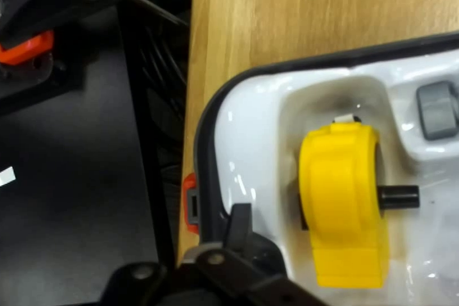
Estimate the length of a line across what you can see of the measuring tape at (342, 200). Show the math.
True span ≈ 6.0 cm
Edges: (354, 121), (364, 287)
Apparent span = sqrt((364 - 354)^2 + (287 - 121)^2) = 166 px
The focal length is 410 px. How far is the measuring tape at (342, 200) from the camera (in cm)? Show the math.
Depth = focal length * true span / apparent span = 410 * 6.0 / 166 = 14.8 cm
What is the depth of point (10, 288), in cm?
26.6
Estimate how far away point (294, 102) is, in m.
0.156
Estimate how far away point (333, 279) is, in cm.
15.2
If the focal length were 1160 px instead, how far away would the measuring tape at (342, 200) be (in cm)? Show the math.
Depth = focal length * true span / apparent span = 1160 * 6.0 / 166 = 41.9 cm
